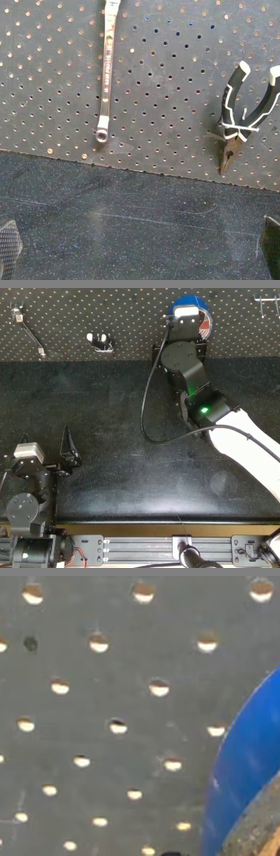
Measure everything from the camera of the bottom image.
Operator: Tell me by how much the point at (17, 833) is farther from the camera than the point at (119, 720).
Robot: 3.8 cm.
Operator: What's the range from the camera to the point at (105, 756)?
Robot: That's 16.1 cm.
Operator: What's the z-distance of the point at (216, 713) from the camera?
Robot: Around 14.5 cm.
